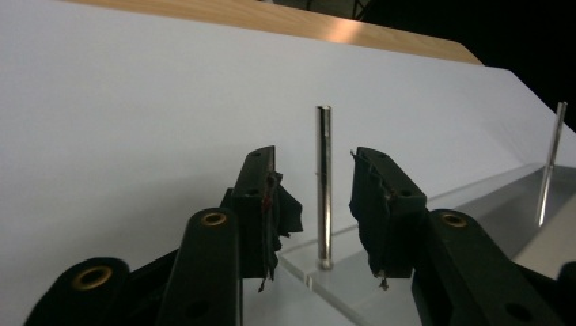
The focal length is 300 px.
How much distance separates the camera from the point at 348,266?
143 mm

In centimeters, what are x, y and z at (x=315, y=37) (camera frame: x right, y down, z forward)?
(3.0, -13.7, 32.0)

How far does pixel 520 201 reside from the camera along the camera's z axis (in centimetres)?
26.0

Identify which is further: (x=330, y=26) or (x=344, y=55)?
(x=330, y=26)

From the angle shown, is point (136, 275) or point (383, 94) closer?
point (136, 275)

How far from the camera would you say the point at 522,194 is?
26.8cm

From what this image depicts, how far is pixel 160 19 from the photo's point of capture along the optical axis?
0.198 metres

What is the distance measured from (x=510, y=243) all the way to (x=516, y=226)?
2.8 centimetres

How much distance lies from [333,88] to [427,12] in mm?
1152

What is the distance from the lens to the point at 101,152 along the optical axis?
127 mm

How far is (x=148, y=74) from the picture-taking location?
6.49 inches

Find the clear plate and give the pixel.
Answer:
[379,285]

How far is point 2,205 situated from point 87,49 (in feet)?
0.309

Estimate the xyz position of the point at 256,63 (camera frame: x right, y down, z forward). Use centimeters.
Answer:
(-2.3, -7.3, 21.4)

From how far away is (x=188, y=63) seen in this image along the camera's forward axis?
0.602 feet

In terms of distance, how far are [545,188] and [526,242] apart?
11.1cm

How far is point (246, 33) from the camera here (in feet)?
0.760
